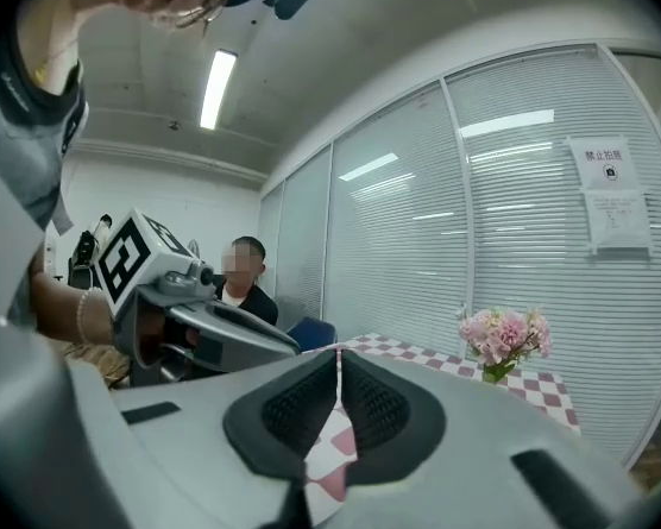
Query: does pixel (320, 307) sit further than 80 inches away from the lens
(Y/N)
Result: N.
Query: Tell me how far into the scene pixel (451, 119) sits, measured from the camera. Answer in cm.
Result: Approximately 72.1 centimetres.
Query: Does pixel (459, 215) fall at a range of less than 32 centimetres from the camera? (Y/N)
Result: N.
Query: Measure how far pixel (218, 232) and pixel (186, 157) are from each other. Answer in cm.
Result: It's about 143.2 centimetres.
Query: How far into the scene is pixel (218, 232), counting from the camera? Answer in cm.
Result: That's 302.9 centimetres.
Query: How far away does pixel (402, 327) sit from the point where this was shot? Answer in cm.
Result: About 94.4 centimetres.
